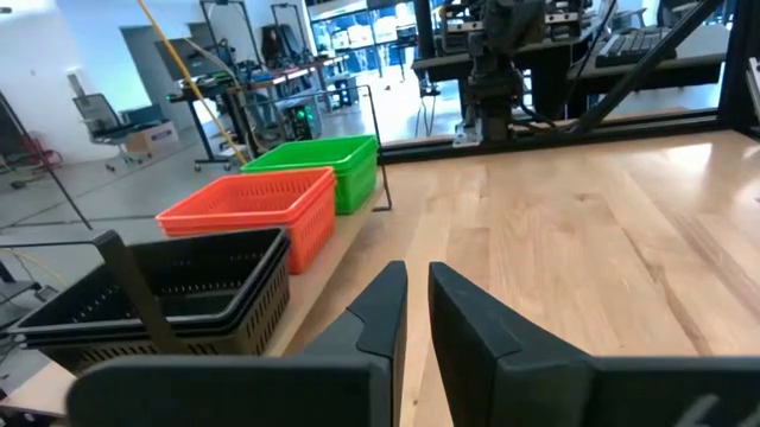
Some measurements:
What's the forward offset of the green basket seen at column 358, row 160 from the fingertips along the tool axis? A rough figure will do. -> about 15 in
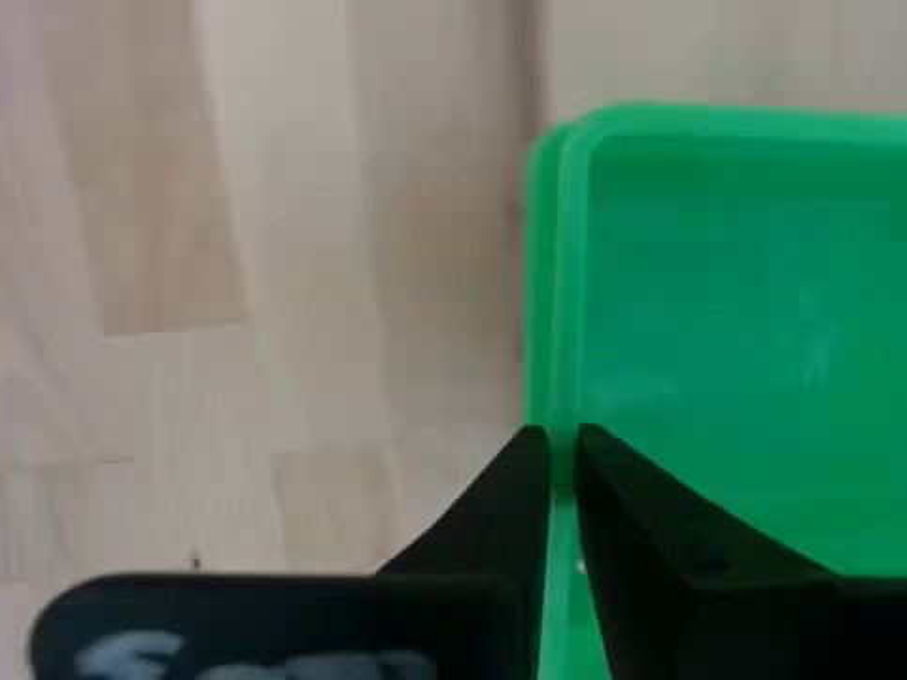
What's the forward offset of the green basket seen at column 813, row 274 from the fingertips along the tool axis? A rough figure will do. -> about 3 in
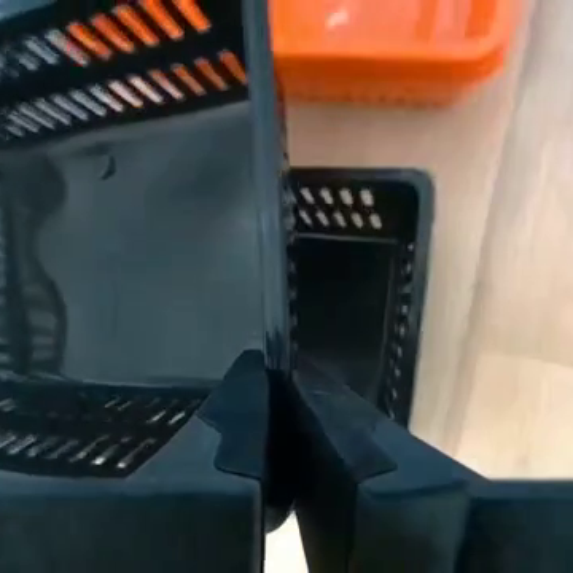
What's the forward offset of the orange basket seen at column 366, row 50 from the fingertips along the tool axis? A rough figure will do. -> about 4 in
